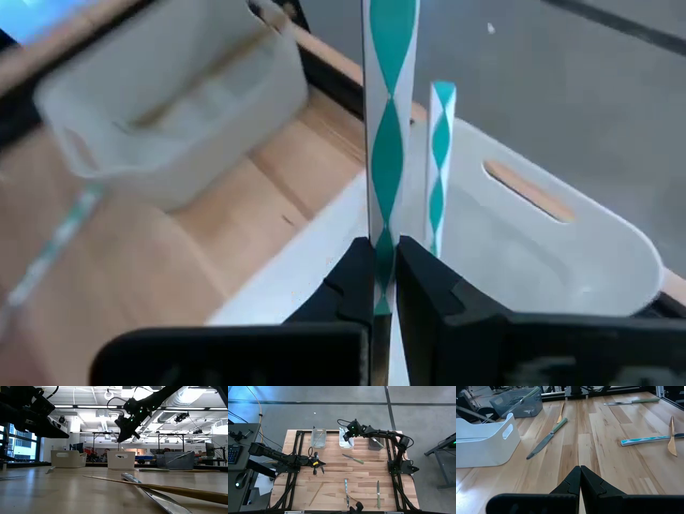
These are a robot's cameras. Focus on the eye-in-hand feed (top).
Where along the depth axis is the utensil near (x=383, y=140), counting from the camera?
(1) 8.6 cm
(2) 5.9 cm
1
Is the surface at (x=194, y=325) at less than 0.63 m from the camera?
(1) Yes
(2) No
1
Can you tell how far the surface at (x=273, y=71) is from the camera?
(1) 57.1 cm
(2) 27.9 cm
2
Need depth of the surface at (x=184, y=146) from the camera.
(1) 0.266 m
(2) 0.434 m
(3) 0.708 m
1
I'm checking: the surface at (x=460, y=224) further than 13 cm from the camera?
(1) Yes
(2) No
1
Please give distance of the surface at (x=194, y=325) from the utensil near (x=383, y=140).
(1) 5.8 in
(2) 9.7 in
2
